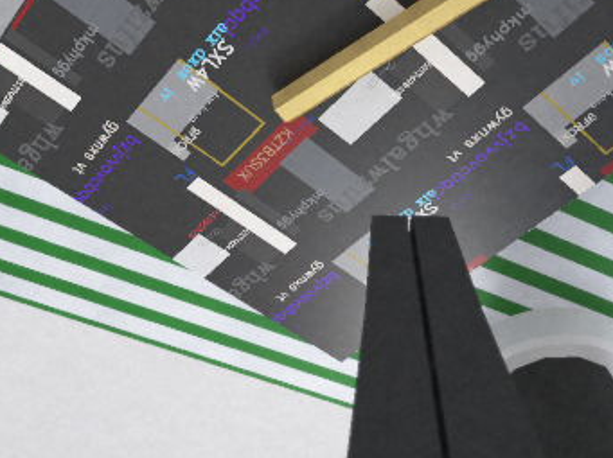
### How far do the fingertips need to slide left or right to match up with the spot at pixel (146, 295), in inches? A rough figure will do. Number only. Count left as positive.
4

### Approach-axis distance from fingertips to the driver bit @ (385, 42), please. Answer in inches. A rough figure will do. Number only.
3

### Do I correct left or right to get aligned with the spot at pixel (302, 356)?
left

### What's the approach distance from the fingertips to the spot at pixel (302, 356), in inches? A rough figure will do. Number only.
7

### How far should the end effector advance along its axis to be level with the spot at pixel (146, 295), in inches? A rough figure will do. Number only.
7

